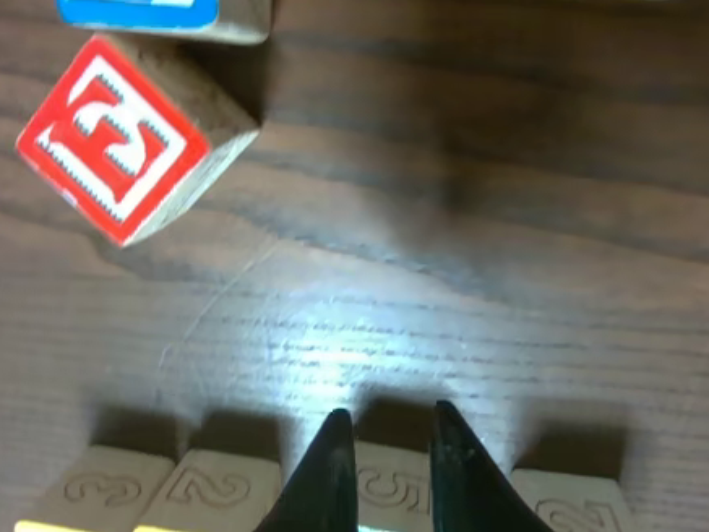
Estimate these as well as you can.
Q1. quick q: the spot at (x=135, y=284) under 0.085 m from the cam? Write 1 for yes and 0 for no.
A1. 0

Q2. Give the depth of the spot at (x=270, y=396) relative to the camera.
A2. The spot at (x=270, y=396) is at a depth of 0.150 m.

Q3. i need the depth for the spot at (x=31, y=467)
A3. Along the camera's viewing axis, the spot at (x=31, y=467) is 0.172 m out.

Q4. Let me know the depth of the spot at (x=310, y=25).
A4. The spot at (x=310, y=25) appears at a camera distance of 0.118 m.

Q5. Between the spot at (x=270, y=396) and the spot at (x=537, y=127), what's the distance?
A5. Going straight from the spot at (x=270, y=396) to the spot at (x=537, y=127) covers 0.100 m.

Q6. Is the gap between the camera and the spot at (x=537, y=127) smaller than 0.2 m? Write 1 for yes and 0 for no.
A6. 1

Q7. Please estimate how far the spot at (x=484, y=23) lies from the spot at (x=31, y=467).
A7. The segment joining the spot at (x=484, y=23) and the spot at (x=31, y=467) has a length of 0.186 m.

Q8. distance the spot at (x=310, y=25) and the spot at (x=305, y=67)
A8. The distance of the spot at (x=310, y=25) from the spot at (x=305, y=67) is about 0.009 m.

